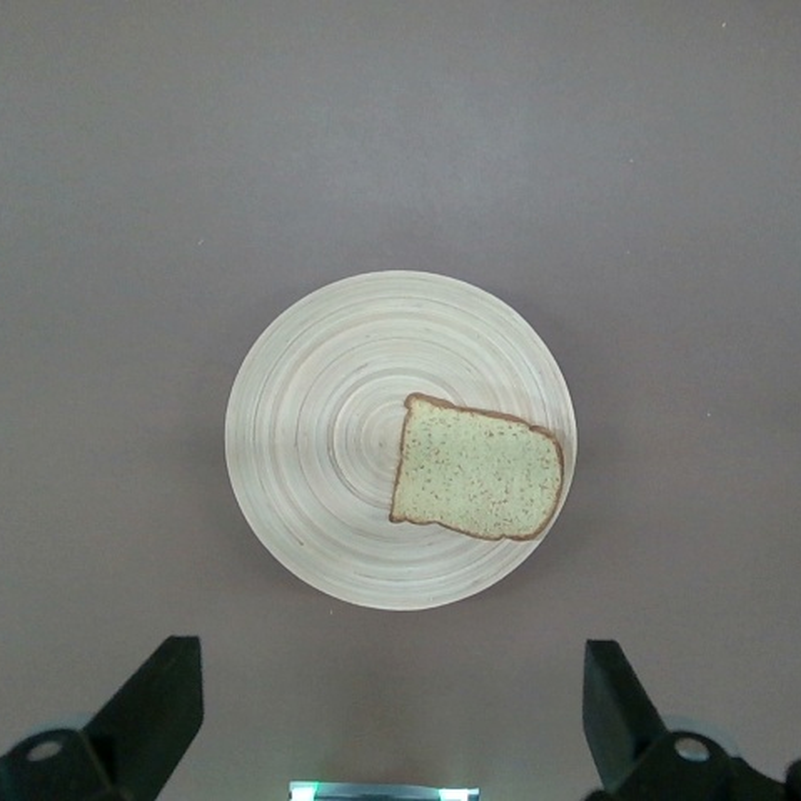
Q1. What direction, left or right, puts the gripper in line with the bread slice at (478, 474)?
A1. Confirmed: right.

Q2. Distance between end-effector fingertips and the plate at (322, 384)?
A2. It's 411 millimeters.

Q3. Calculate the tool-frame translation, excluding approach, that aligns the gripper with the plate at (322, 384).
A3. It's 89 millimeters left and 47 millimeters up.

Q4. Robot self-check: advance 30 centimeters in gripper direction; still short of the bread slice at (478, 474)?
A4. Yes.

